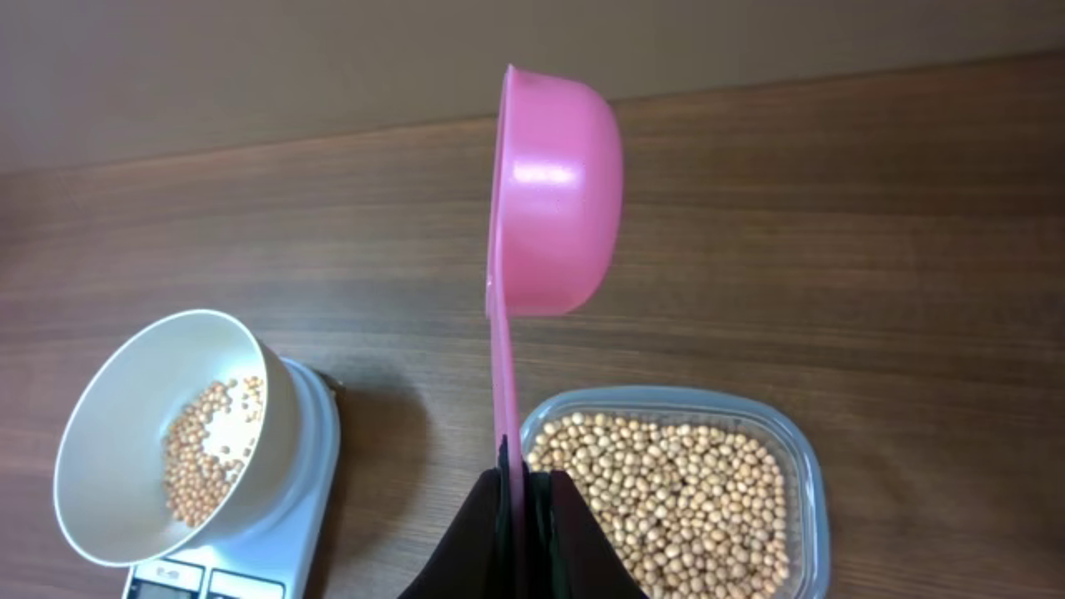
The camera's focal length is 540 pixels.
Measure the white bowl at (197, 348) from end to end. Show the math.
Actual size ≈ 16.7 cm
Opposite edges: (55, 468), (296, 398)
Size in the image = √((296 − 55)² + (468 − 398)²) = 251 px
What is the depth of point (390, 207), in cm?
51.6
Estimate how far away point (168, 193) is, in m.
0.629
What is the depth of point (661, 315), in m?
0.393
